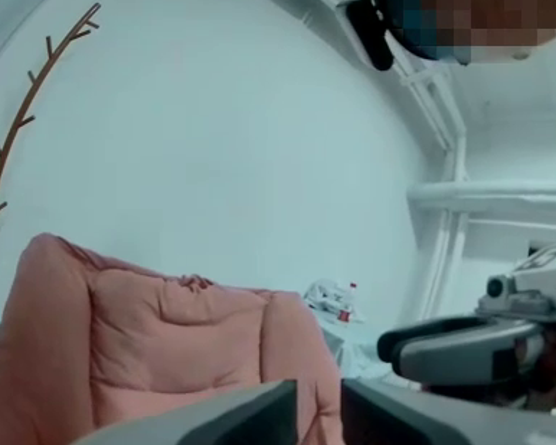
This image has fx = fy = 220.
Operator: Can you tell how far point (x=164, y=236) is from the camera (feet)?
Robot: 3 feet
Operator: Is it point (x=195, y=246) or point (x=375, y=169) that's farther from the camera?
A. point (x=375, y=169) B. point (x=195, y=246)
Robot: A.
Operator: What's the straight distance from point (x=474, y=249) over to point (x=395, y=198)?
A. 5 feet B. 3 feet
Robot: B.
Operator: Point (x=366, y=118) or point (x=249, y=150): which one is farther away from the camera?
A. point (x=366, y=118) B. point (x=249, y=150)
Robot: A.
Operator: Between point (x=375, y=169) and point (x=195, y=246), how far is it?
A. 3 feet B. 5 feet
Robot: B.
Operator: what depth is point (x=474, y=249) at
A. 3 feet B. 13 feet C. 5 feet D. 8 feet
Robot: C.
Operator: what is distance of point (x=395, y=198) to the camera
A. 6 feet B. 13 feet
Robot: A.
